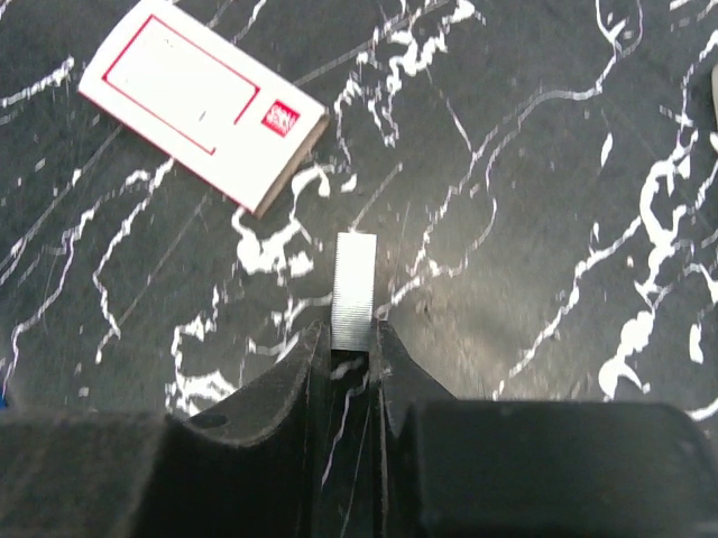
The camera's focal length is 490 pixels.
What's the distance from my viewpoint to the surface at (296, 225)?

16 cm.

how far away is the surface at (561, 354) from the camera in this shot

15 cm.

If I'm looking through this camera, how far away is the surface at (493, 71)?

16 cm.

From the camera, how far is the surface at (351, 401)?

15 cm.

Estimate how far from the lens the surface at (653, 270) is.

15 cm.

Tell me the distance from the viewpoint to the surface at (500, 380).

15 cm.

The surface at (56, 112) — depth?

16 cm.

